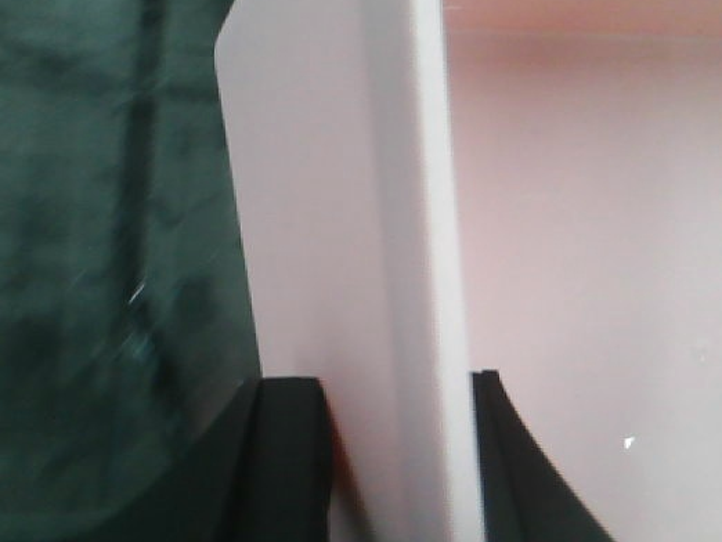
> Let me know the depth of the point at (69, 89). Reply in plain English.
The estimated depth of the point at (69, 89) from the camera is 399 millimetres.
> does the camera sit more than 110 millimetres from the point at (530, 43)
yep
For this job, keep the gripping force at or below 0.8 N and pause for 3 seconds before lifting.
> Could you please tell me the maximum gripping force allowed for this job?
The maximum gripping force allowed is 0.8 N.
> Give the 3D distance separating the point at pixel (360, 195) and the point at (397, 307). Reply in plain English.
Measured in 3D, the distance from the point at pixel (360, 195) to the point at (397, 307) is 20 millimetres.
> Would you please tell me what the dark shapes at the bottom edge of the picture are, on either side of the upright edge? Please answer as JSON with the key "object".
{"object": "gripper fingers"}
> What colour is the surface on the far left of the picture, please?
Dark green
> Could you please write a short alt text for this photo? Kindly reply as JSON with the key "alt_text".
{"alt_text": "Blurry close-up of a smooth, pale pinkish-white object with a straight upright edge, with black gripper fingers at the bottom and a dark green surface on the left."}
